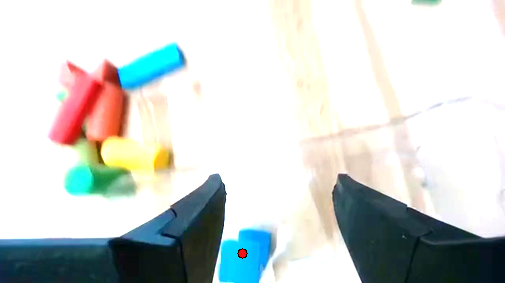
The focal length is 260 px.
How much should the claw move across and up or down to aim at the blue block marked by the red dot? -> 0.8 in to the left, 3.6 in down
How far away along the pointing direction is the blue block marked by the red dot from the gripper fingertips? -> about 2.3 in
